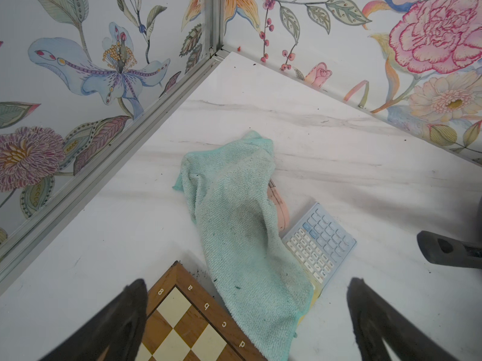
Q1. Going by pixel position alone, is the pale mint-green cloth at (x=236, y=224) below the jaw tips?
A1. no

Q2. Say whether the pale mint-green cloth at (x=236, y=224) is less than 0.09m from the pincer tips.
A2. no

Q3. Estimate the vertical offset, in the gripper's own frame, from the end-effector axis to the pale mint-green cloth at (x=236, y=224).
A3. down by 0.074m

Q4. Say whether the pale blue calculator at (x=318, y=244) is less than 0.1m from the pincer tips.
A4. no

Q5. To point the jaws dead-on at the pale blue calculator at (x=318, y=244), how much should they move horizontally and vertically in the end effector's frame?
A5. right by 0.098m and down by 0.121m

